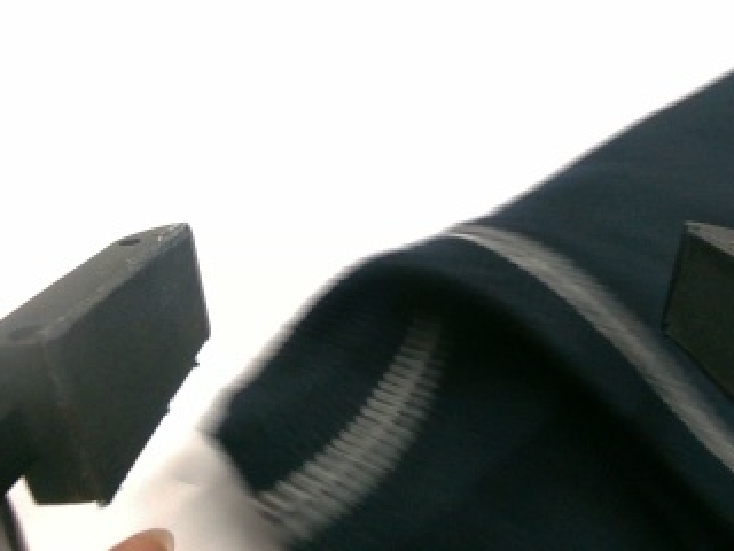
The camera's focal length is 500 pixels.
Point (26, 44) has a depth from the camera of 7 inches.
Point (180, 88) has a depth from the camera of 7 inches.
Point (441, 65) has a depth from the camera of 8 inches.
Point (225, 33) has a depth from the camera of 8 inches.
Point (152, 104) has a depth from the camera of 7 inches.
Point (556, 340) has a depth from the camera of 4 inches.
